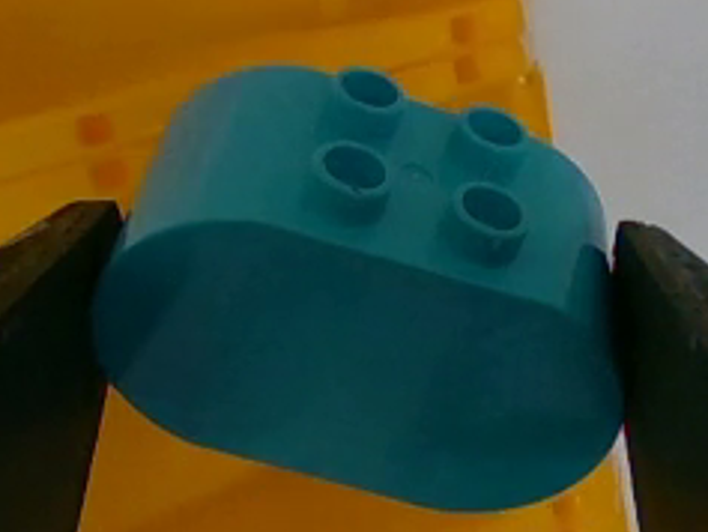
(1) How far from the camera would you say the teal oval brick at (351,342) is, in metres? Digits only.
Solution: 0.128
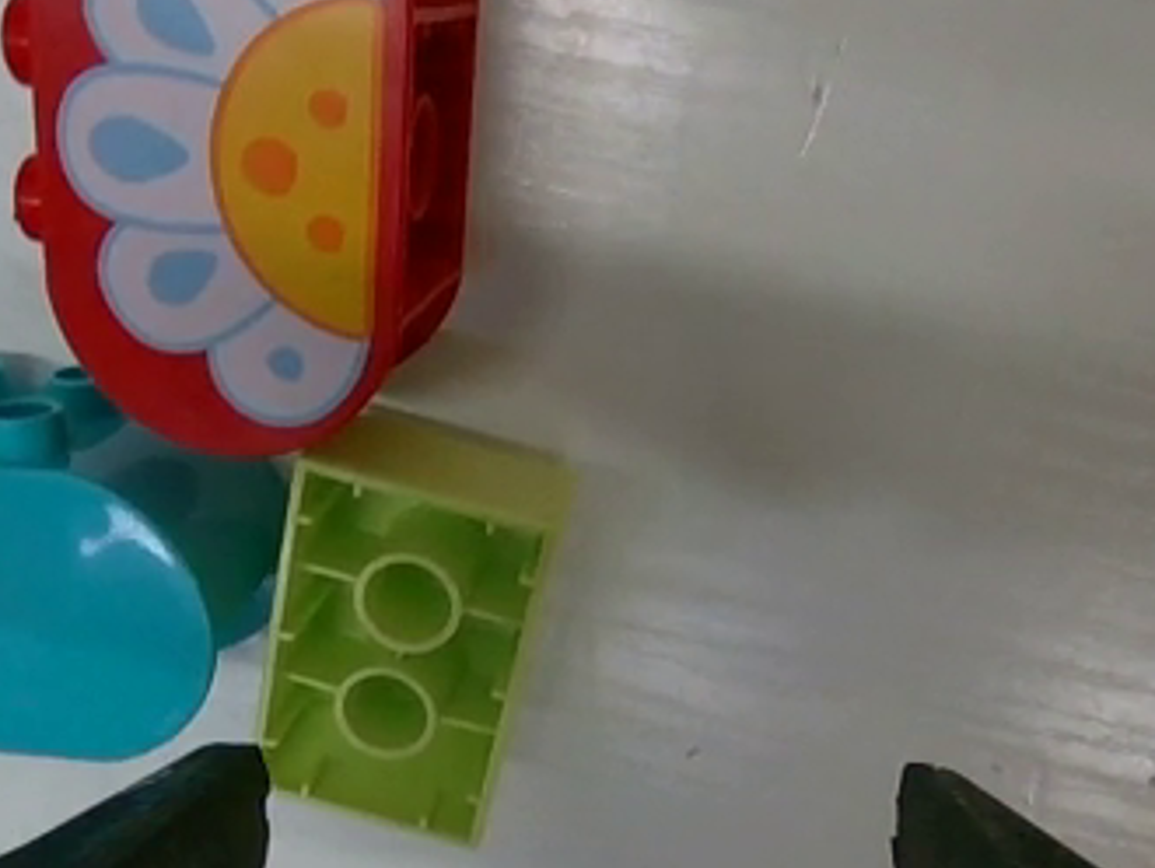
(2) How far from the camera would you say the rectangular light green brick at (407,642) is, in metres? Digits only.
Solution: 0.168
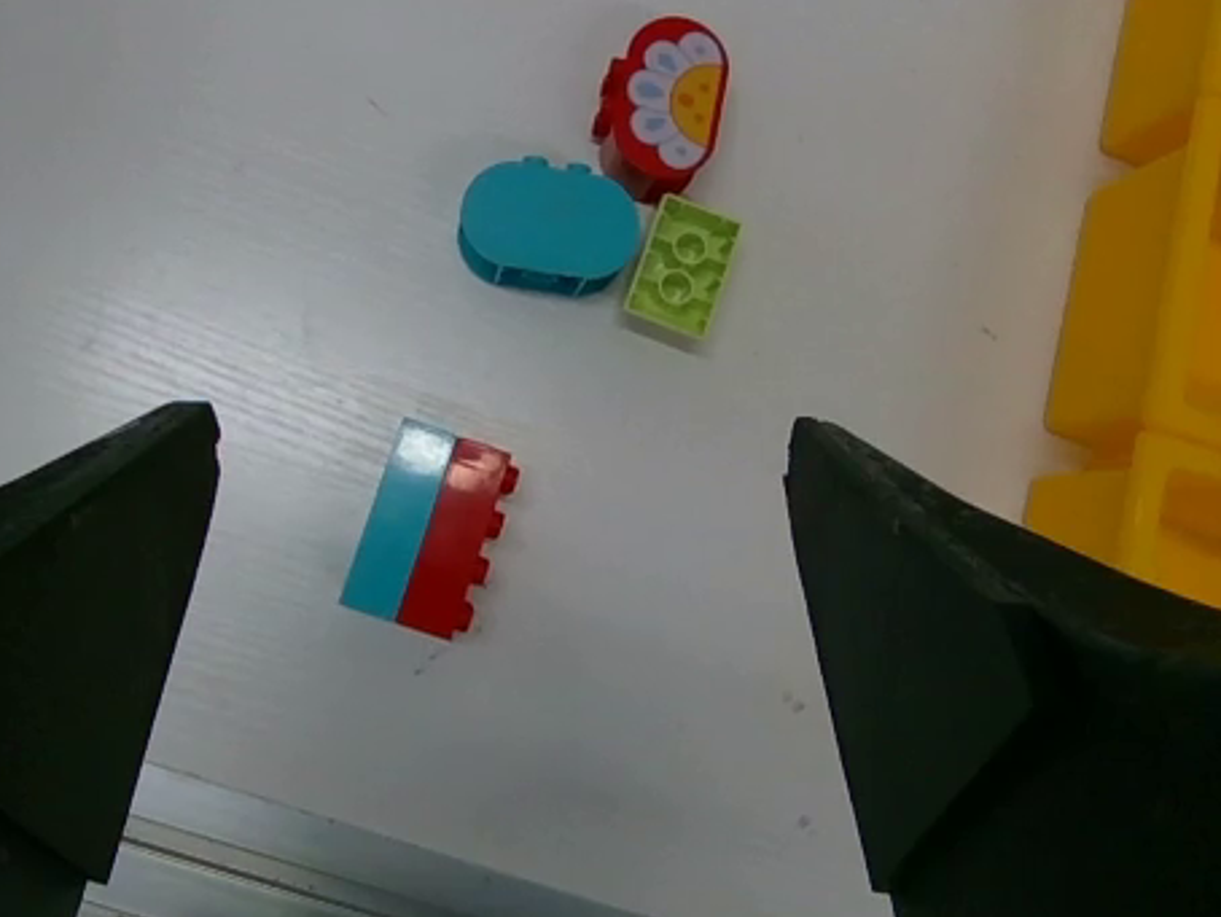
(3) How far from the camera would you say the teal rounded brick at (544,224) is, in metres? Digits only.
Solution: 0.369
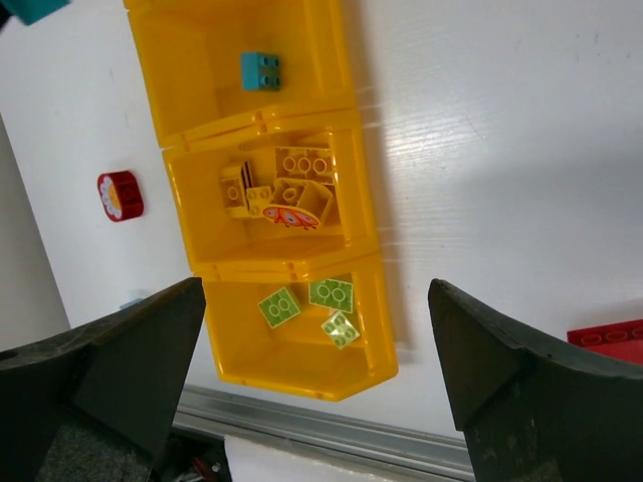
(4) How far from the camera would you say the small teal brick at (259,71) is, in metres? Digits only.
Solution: 0.345
